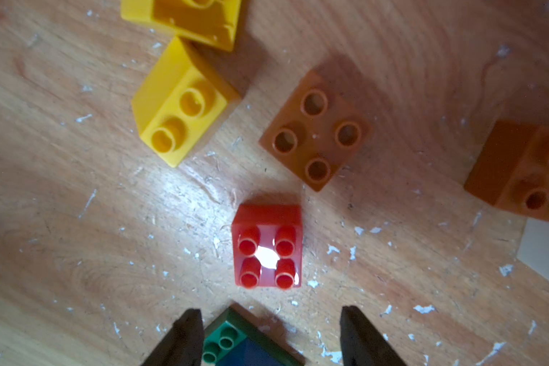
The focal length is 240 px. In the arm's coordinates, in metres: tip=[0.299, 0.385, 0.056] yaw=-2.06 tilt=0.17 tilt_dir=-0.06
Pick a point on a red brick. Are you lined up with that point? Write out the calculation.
Red brick: at (267, 246)
Going straight down, the gripper lands at: (275, 287)
Error right in the picture ≈ -0.004 m
Error up in the picture ≈ 0.018 m
Picture right, in the arm's axes = (cos(yaw), sin(yaw)) = (cos(-2.06), sin(-2.06)) = (-0.470, -0.883)
Picture up, in the arm's axes = (-sin(yaw), cos(yaw)) = (0.883, -0.470)
Move = error right × picture right + error up × picture up = -0.004 × (-0.470, -0.883) + 0.018 × (0.883, -0.470) = (0.018, -0.005) m
New position = tip + move = (0.299, 0.385) + (0.018, -0.005) = (0.317, 0.380) m
Distance to move = √(0.018² + (-0.005)²) = 0.019 m
Lined up (within 0.02 m)? 0.019 < 0.02, so yes
